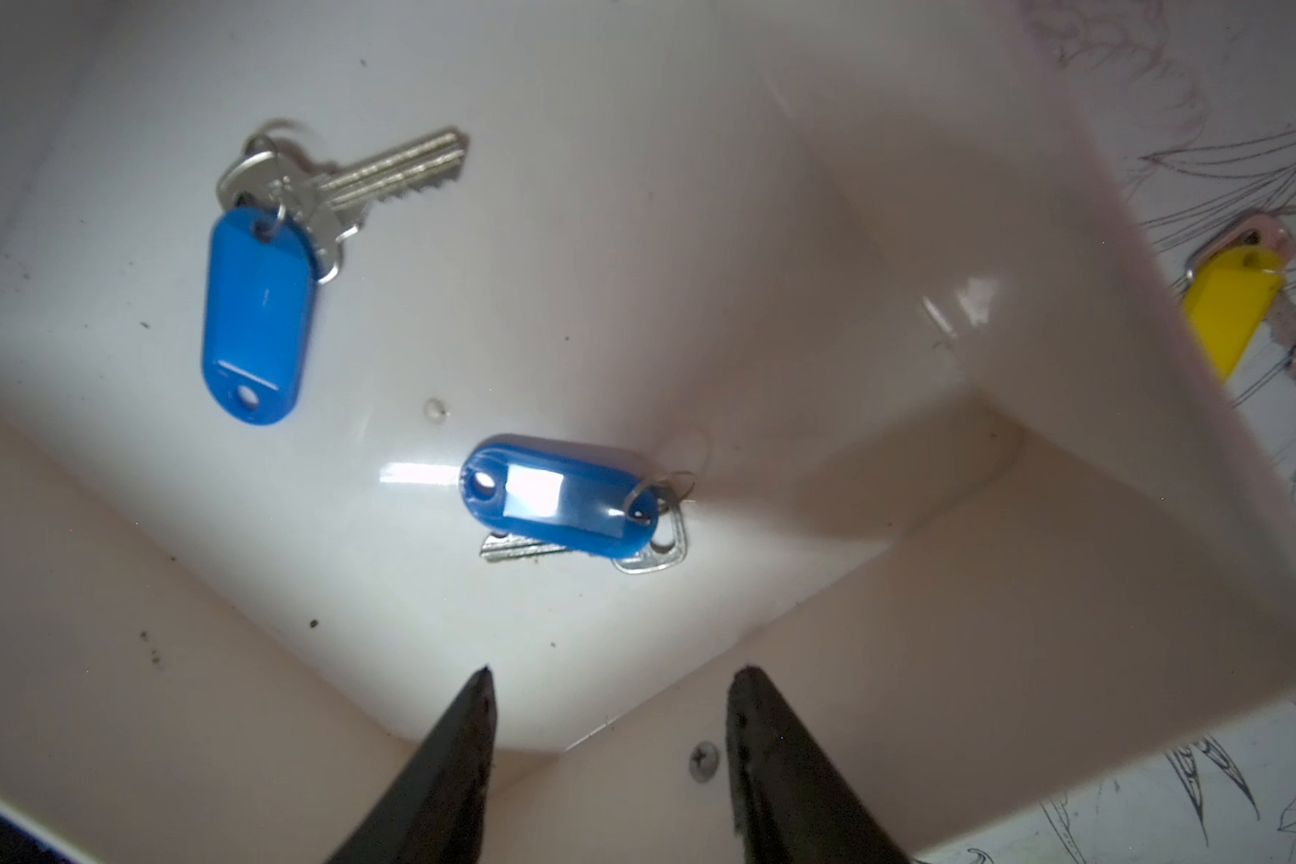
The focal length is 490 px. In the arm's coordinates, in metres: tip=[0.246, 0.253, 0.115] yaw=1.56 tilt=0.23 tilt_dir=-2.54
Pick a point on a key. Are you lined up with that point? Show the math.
Key: pixel (273, 179)
Where the gripper would land: (638, 586)
Gap right in the image ≈ -0.074 m
Gap up in the image ≈ 0.090 m
Image right, in the arm's axes = (cos(yaw), sin(yaw)) = (cos(1.56), sin(1.56)) = (0.011, 1.000)
Image up, in the arm's axes = (-sin(yaw), cos(yaw)) = (-1.000, 0.011)
Move = gap right × image right + gap up × image up = -0.074 × (0.011, 1.000) + 0.090 × (-1.000, 0.011) = (-0.091, -0.073) m
Target = tip + move = (0.246, 0.253) + (-0.091, -0.073) = (0.155, 0.180) m
Distance to move = √((-0.091)² + (-0.073)²) = 0.117 m
Lined up (within 0.02 m)? 0.117 ≥ 0.02, so no
